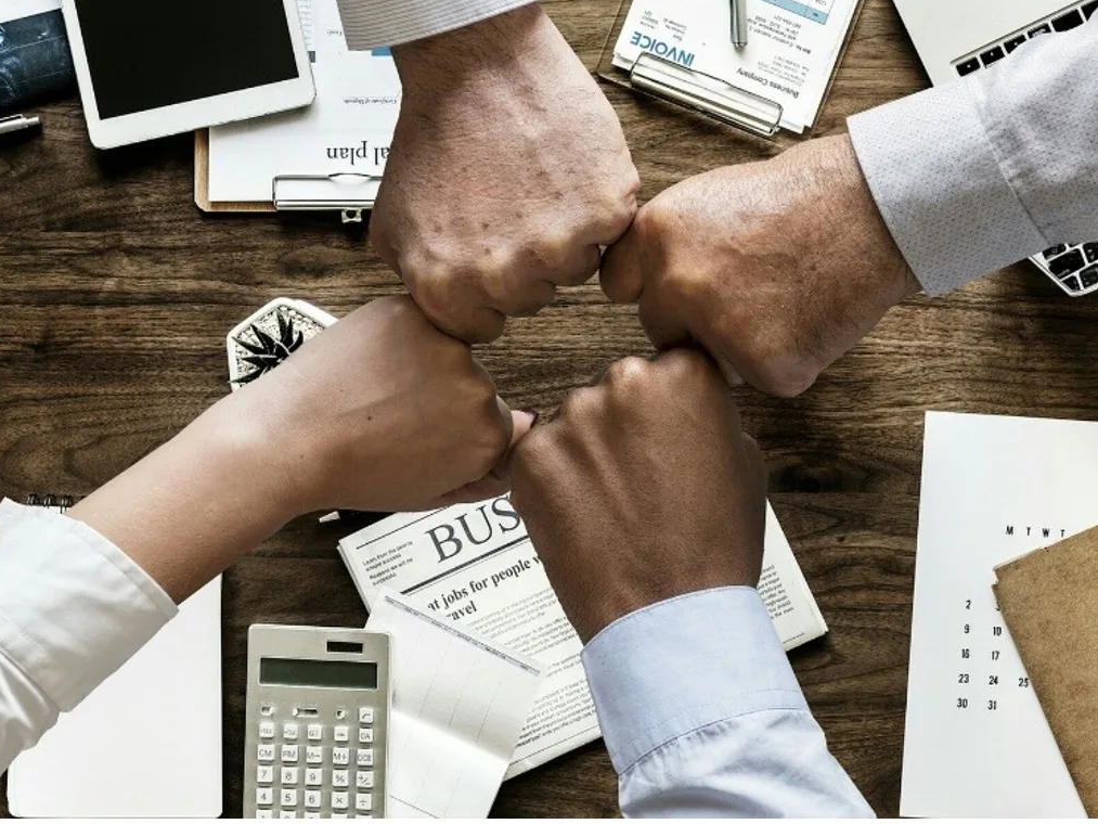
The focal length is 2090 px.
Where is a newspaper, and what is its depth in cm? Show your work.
Pixel: (525, 603)
Opposite edges: (350, 568), (826, 631)
Size in pixels = √((826 - 350)² + (631 - 568)²) = 480 px
True size ≈ 30.1 cm
Distance = focal length · true size / size in pixels = 2090 · 30.1 / 480 = 131.1 cm
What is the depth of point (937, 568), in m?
1.297
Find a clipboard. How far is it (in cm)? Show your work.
Pixel: (289, 190)
Opposite edges: (194, 178), (373, 201)
Size in pixels = √((373 - 194)² + (201 - 178)²) = 180 px
True size ≈ 11.3 cm
Distance = focal length · true size / size in pixels = 2090 · 11.3 / 180 = 131.2 cm
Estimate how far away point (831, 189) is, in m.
1.163
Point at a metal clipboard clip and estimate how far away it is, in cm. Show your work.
Pixel: (706, 94)
Opposite edges: (633, 66), (777, 121)
Size in pixels = √((777 - 633)² + (121 - 66)²) = 154 px
True size ≈ 9.7 cm
Distance = focal length · true size / size in pixels = 2090 · 9.7 / 154 = 131.6 cm
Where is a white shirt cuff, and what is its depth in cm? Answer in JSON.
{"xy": [40, 594], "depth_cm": 112.5}
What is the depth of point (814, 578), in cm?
130.4
